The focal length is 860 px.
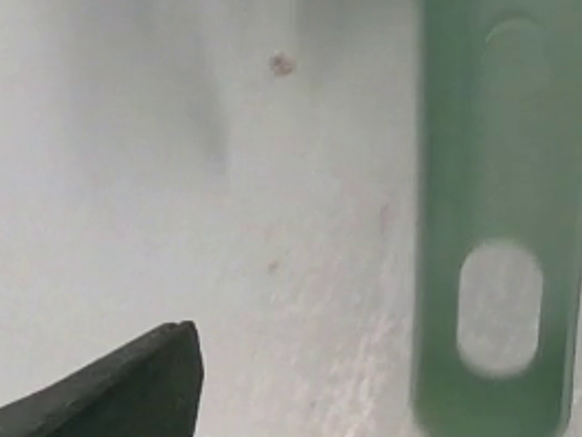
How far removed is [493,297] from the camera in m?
0.174

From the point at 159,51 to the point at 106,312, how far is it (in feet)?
0.233

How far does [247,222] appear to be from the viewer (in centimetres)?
18.8

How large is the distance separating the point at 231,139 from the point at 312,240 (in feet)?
0.087

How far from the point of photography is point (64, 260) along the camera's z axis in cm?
21.2

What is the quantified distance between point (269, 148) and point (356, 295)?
3.7cm

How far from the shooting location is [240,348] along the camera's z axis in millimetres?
208

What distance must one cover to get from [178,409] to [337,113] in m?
0.062

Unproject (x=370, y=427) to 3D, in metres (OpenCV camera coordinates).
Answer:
(0.019, 0.050, 0.208)

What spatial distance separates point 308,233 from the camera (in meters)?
0.184

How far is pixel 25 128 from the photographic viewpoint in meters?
0.196

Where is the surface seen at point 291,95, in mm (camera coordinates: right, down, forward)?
(0, -24, 169)

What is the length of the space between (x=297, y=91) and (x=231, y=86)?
13 millimetres

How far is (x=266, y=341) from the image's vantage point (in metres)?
0.204

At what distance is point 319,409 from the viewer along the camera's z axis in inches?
8.28

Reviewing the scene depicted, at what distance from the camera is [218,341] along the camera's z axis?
20.9cm

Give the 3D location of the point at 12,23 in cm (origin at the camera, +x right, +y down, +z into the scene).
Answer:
(-5.3, -3.8, 18.3)
